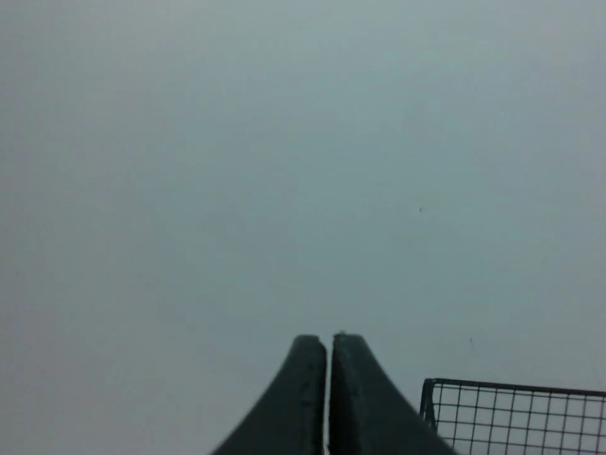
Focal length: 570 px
> In this photo, does pixel (229, 219) lie less than 9 in from the point the shot was taken from? Yes or no?
No
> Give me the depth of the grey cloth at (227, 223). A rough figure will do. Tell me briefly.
This photo doesn't show any grey cloth.
